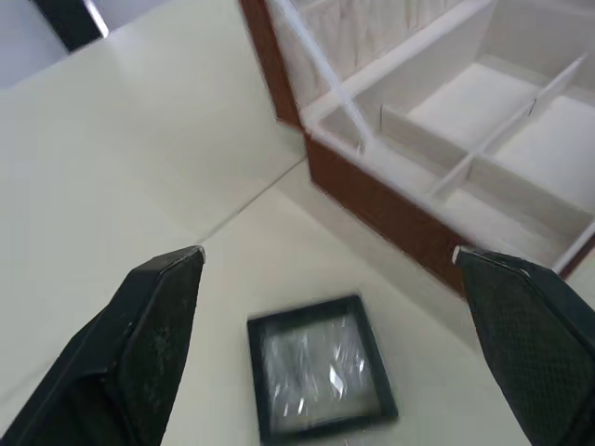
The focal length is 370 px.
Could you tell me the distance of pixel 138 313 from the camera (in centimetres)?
6.3

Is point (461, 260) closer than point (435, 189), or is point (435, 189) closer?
point (461, 260)

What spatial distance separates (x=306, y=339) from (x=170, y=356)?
0.17 metres

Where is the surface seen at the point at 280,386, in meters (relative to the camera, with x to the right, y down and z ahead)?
(-0.012, 0.102, 0.227)

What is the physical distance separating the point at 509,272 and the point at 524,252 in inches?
7.77

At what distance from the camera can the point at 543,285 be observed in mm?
70

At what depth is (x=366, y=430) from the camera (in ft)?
0.69

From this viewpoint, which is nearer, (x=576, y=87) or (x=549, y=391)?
(x=549, y=391)

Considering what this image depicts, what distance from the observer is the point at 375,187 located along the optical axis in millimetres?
228

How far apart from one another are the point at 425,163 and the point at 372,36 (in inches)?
4.59

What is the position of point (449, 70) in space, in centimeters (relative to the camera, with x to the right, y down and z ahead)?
(14.5, -14.8, 35.0)

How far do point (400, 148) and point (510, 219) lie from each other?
0.11 meters

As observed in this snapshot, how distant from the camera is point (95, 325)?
61 mm

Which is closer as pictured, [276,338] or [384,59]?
[276,338]

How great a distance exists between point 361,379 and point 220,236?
152 millimetres

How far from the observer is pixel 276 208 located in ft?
0.99

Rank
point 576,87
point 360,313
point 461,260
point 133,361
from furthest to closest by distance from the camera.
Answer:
point 576,87, point 360,313, point 461,260, point 133,361

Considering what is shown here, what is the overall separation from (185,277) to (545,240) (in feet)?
0.84

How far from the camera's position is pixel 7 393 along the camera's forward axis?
10.31 inches

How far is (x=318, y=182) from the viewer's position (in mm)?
289

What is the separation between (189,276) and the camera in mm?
88

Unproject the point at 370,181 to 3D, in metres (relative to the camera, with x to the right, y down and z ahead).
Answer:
(0.044, -0.026, 0.228)

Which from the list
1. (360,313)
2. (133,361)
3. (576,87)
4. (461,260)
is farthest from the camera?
(576,87)
